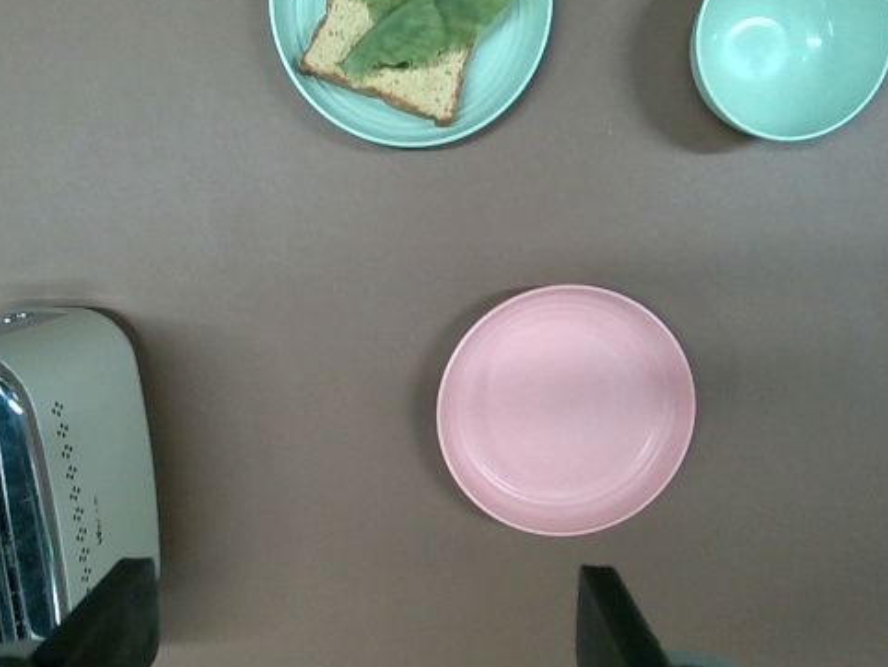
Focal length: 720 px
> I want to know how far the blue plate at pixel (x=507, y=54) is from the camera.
It's about 51.4 centimetres away.
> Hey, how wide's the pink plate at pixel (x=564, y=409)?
Close to 20.0 centimetres.
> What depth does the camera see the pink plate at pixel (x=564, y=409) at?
I'd estimate 56.8 centimetres.
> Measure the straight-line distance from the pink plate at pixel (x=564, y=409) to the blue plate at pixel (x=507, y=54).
Just about 27.3 centimetres.
